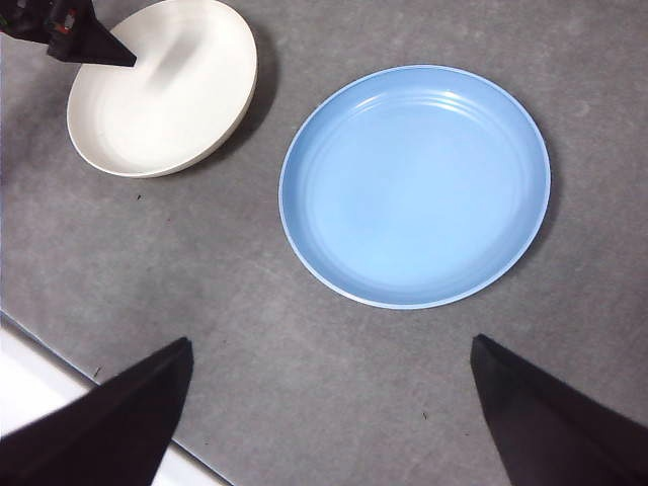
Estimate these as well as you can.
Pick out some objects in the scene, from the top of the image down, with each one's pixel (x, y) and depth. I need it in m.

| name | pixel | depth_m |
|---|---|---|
| white plate | [191, 82] | 0.445 |
| blue plate | [408, 186] | 0.362 |

